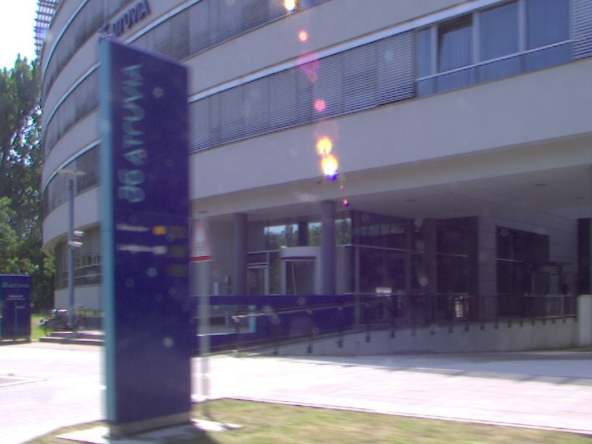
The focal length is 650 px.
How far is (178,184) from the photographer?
7264mm

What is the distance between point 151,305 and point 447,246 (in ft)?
72.8

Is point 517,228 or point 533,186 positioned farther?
point 517,228

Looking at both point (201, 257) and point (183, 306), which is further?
point (201, 257)

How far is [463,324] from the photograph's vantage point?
2260cm

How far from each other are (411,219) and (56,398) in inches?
656

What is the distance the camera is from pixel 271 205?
70.5ft

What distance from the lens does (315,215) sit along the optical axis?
2278 centimetres

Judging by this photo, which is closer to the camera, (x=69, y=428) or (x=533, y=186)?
(x=69, y=428)

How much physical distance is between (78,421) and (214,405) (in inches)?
69.0

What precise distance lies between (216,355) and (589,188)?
10758 millimetres

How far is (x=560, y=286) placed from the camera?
2821 centimetres

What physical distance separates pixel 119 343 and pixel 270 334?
10661 mm

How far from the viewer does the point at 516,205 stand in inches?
800

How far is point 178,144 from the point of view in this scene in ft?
24.0

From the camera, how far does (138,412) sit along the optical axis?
6.59 meters

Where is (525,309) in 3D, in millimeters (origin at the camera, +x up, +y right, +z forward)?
(-3927, 10811, 29290)

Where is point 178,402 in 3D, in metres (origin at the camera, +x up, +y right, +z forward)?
(-1.87, -1.25, 6.95)

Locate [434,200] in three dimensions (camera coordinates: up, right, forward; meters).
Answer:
(0.63, 4.21, 19.47)

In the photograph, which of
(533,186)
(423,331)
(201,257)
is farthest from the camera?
(423,331)

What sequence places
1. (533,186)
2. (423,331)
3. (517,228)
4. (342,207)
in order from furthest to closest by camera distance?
(517,228) > (342,207) > (423,331) > (533,186)

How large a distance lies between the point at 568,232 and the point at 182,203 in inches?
1143

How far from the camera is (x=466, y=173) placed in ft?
53.9
